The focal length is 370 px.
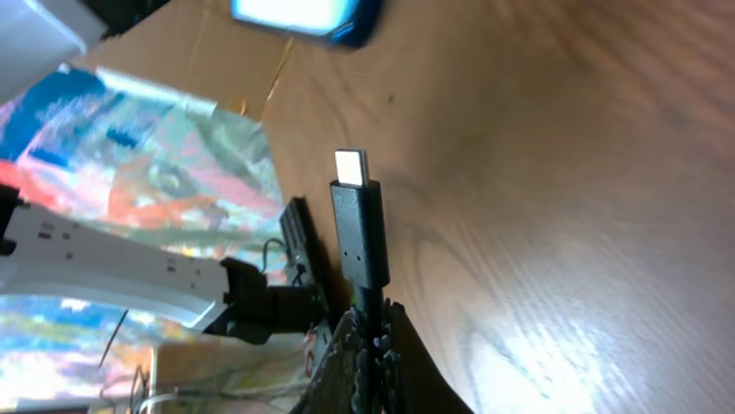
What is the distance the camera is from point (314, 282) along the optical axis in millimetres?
517

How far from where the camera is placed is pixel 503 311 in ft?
1.024

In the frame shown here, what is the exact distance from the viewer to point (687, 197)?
0.226 m

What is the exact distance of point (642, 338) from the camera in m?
0.233

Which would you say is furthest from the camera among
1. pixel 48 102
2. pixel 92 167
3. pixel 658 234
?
pixel 92 167

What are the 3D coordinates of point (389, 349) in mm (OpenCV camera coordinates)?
(5, 28, 71)

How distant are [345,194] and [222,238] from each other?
3.856ft

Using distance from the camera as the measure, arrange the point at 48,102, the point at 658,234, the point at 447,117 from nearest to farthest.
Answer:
the point at 658,234 < the point at 447,117 < the point at 48,102

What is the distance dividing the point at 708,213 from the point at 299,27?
0.259m

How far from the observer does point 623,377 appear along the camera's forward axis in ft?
0.780

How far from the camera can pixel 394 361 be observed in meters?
0.067

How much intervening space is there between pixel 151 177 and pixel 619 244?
1.002 m

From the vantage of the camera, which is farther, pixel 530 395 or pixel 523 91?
pixel 523 91

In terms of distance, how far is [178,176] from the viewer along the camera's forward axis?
0.966m

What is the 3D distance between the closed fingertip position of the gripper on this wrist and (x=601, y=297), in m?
0.232

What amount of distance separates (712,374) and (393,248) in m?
0.284

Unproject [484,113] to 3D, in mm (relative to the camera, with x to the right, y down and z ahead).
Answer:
(117, -89, 362)

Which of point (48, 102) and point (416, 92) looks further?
point (48, 102)

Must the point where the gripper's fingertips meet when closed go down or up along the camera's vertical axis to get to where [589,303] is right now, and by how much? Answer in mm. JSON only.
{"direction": "down", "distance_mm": 34}

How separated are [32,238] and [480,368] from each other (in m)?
0.375

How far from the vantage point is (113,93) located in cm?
78.5

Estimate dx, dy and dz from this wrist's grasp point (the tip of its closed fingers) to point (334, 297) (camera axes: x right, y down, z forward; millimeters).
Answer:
(-40, 91, 417)

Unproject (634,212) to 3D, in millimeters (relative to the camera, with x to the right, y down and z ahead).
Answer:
(182, 5, 248)

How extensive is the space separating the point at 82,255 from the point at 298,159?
1.371 feet

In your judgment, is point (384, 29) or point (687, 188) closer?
point (687, 188)

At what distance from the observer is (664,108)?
0.243 meters

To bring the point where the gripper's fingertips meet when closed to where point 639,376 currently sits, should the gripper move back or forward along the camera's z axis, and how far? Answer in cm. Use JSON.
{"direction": "forward", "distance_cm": 13.7}
